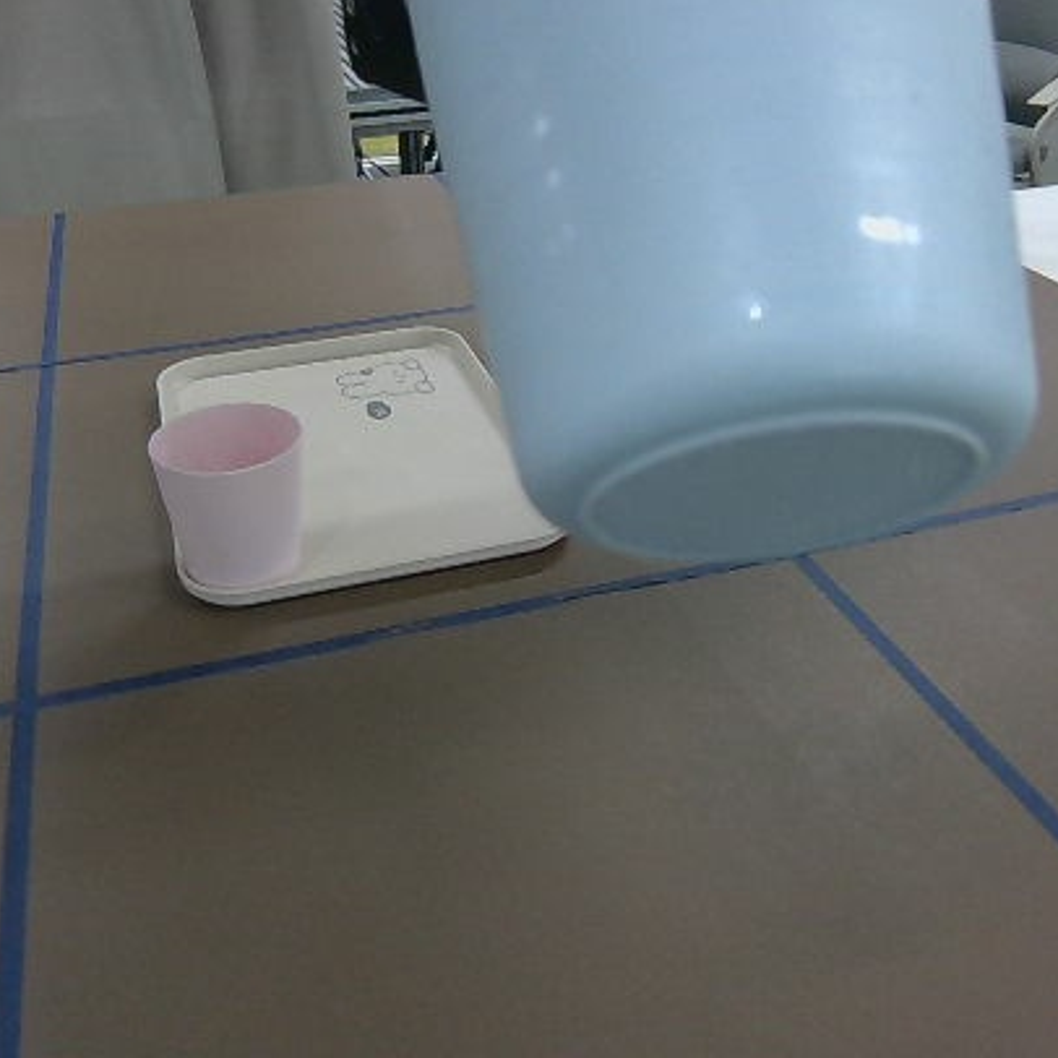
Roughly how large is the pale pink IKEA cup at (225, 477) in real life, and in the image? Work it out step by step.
Real size ≈ 9.7 cm
Edges: (225, 405), (225, 587)
Apparent size = 587 - 405 = 182 px
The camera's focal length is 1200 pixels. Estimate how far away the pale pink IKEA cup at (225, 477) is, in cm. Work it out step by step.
Depth = focal length × real size / apparent size = 1200 × 9.7 / 182 = 64.0 cm
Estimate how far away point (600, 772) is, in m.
0.511
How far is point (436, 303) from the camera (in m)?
0.987
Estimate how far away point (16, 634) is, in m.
0.607
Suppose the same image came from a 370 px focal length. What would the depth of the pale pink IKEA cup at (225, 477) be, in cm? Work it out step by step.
Depth = focal length × real size / apparent size = 370 × 9.7 / 182 = 19.7 cm
